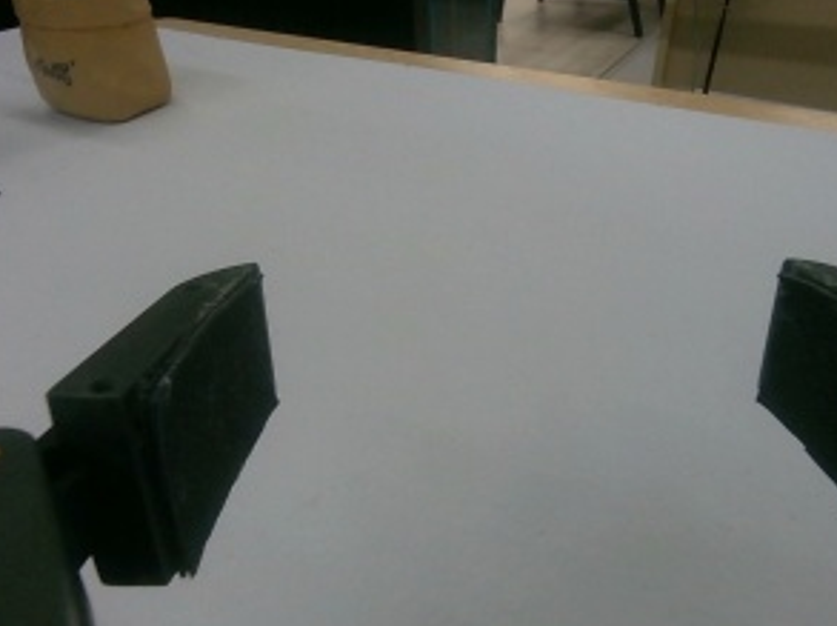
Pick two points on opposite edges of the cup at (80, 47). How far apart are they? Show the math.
Real size ≈ 8.2 cm
Opposite edges: (26, 62), (156, 27)
Size in pixels = √((156 − 26)² + (62 − 27)²) = 135 px
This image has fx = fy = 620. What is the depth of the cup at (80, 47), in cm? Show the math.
Distance from the camera = focal length × real size ÷ size in pixels = 620 × 8.2 ÷ 135 = 37.7 cm
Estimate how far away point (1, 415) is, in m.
0.201
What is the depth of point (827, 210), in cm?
30.7
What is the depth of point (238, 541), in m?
0.166
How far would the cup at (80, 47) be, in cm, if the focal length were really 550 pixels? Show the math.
Distance from the camera = focal length × real size ÷ size in pixels = 550 × 8.2 ÷ 135 = 33.4 cm
